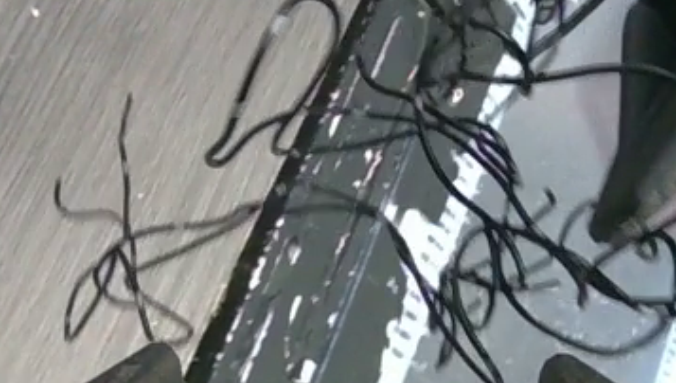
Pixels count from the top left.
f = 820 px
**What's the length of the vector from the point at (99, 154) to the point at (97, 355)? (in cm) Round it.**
About 8 cm

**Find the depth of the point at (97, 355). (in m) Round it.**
About 0.32 m

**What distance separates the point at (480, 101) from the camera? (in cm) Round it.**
About 49 cm

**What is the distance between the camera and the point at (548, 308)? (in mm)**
About 561 mm

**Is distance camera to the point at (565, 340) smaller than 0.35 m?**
No

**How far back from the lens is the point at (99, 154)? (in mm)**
About 318 mm

